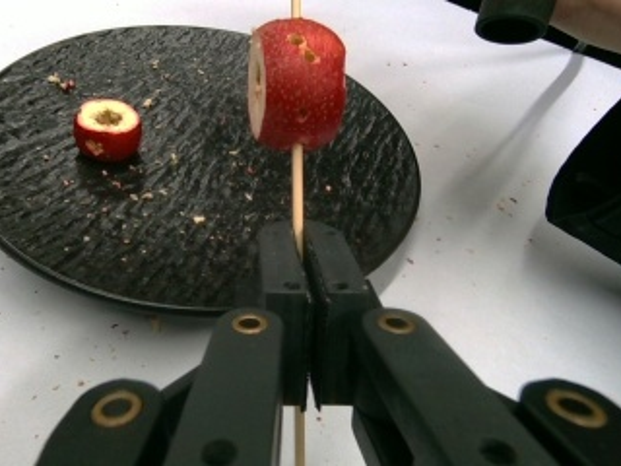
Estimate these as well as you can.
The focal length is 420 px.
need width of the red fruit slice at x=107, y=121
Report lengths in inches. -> ~1.1 inches
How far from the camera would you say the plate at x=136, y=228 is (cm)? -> ~16.6 centimeters
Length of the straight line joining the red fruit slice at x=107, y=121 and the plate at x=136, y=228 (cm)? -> ~6.0 centimeters
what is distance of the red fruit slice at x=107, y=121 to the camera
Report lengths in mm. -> ~193 millimeters
